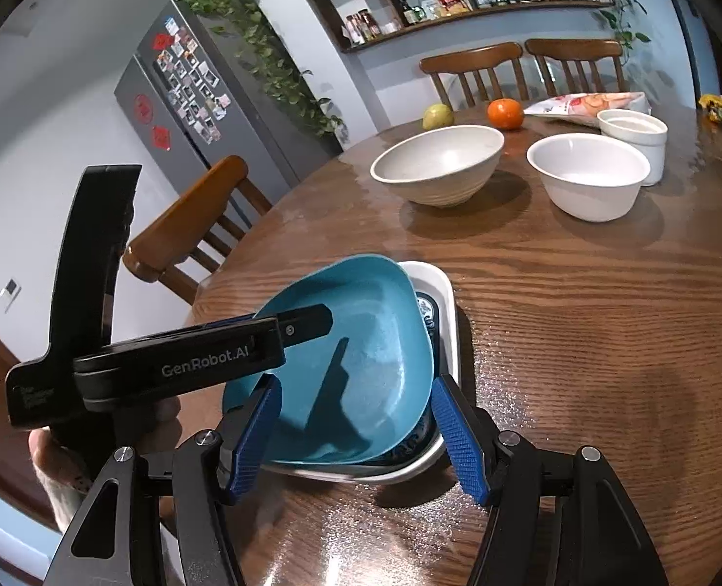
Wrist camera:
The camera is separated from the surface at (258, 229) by 49.3 centimeters.
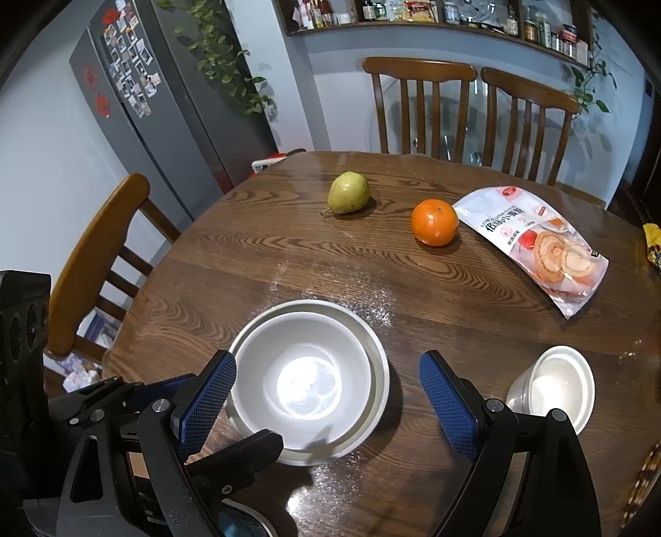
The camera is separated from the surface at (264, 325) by 21.5 centimeters.
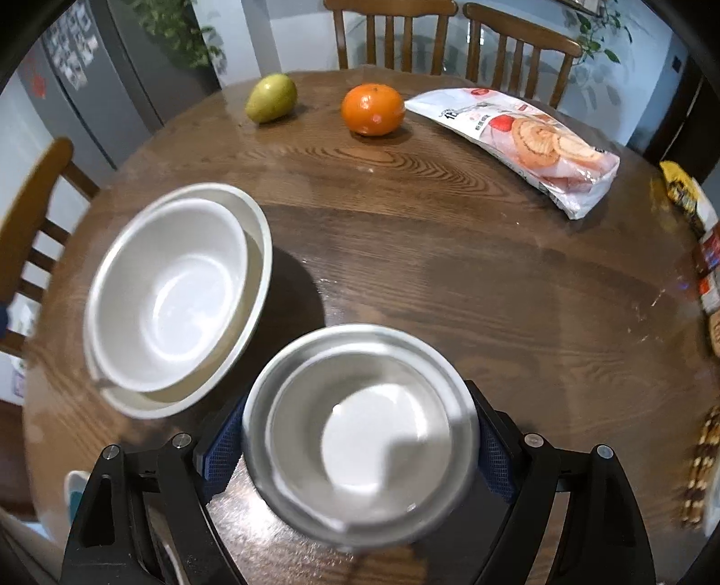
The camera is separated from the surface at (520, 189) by 21.0 centimeters.
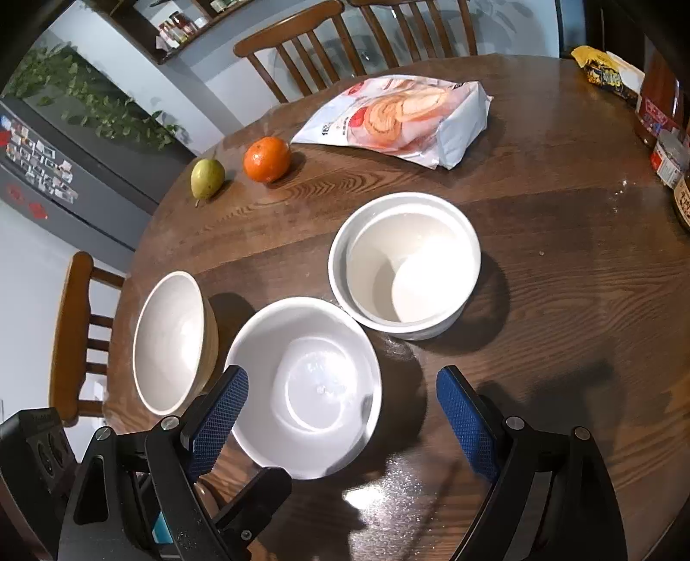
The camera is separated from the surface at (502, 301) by 16.0 centimeters.
